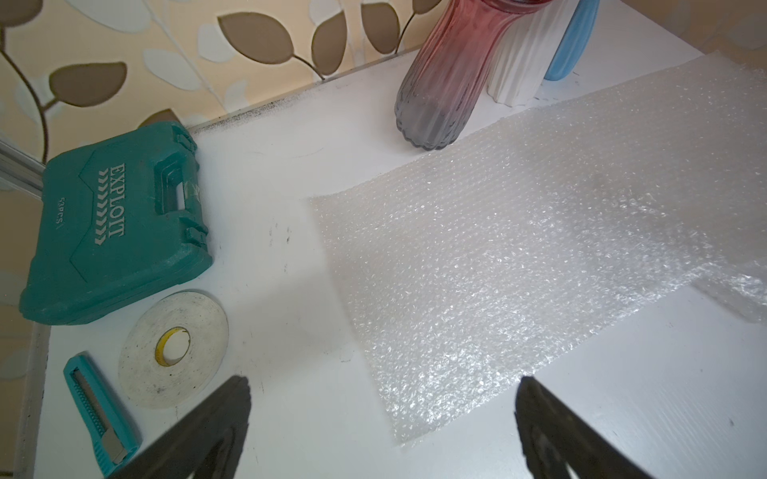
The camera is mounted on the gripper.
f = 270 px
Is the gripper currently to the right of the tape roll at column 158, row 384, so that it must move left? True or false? true
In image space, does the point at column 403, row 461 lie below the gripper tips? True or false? true
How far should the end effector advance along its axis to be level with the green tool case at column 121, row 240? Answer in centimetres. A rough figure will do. 23 cm
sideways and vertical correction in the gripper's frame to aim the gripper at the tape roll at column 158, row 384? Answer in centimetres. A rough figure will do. left 25 cm, down 19 cm
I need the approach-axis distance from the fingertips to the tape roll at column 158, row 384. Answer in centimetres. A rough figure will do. 14 cm
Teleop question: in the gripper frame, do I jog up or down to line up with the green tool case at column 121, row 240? down
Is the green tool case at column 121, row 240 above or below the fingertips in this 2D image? above
